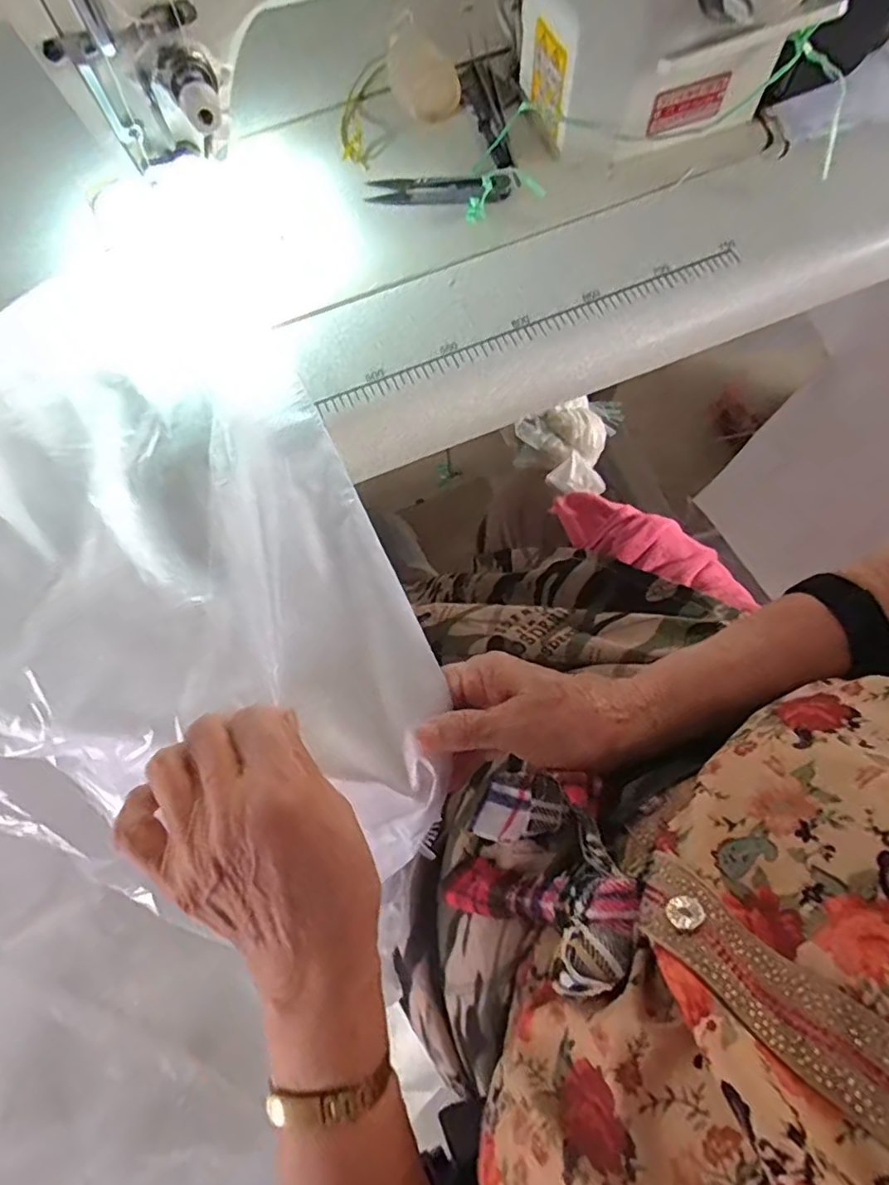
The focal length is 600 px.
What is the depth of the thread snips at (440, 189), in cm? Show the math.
Opposite edges: (370, 194), (513, 186)
Physical span ≈ 10.0 cm
Span in the image = sqrt((513 - 370)^2 + (194 - 186)^2) = 143 px
Depth = focal length * physical span / span in the image = 600 * 10.0 / 143 = 42.0 cm
